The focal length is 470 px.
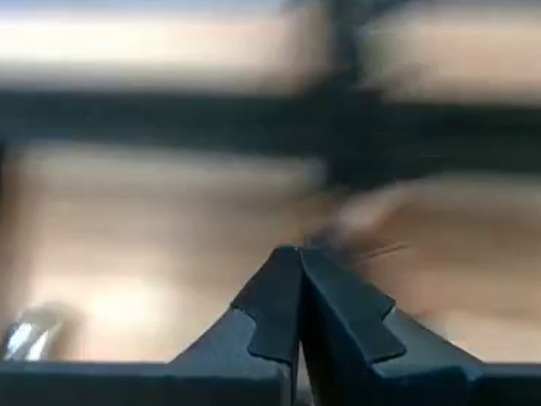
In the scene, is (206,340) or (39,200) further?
(39,200)

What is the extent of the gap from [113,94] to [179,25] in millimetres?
31

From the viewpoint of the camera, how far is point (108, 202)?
14.6 centimetres

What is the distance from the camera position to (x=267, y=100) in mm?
128

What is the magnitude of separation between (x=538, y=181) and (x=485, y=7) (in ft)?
0.166

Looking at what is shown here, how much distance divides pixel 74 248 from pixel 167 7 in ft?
0.265

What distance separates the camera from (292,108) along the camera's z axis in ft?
0.418

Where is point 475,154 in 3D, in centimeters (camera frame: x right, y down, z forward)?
(5.3, -1.3, 12.3)

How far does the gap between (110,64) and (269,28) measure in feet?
0.164

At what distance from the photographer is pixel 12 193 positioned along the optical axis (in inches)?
5.91

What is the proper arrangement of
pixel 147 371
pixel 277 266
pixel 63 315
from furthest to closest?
pixel 63 315, pixel 277 266, pixel 147 371

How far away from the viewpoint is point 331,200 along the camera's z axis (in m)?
0.134

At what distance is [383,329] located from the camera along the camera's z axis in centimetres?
6.8

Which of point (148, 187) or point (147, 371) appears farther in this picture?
point (148, 187)

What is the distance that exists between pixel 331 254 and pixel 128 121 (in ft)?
0.222

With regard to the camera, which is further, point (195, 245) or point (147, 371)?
point (195, 245)

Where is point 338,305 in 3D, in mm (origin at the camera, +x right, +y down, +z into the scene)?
(11, 16, 76)

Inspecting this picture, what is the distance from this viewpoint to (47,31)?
5.74 inches

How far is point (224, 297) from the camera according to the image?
0.140m

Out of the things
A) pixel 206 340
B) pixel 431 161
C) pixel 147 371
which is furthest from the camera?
pixel 431 161

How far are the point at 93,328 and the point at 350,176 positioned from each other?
3.59 inches

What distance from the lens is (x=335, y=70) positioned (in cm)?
13.0

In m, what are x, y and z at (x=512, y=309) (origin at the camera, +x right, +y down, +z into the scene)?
(0.066, 0.029, 0.130)
